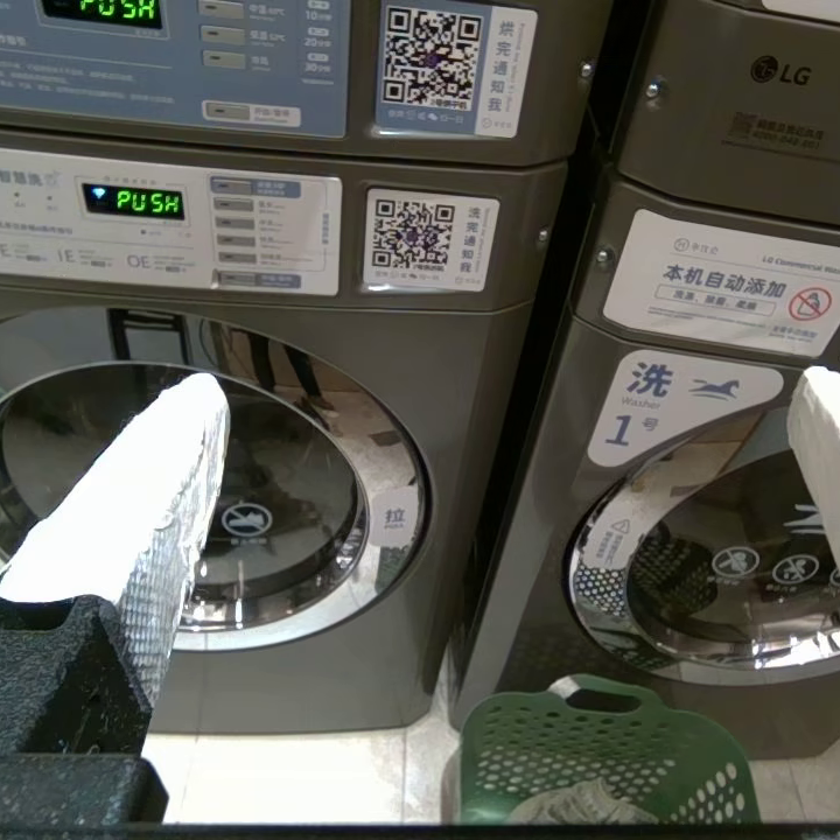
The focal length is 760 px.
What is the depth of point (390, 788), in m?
1.213
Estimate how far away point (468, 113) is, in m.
0.539
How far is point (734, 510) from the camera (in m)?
0.833
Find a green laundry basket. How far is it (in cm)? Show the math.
Location: (603, 748)
Endpoints: (457, 748), (742, 748)
Size in the image = 742 - 457 = 285 px
Actual size ≈ 38.5 cm
Depth = focal length × actual size / size in the image = 760 × 38.5 / 285 = 102.7 cm
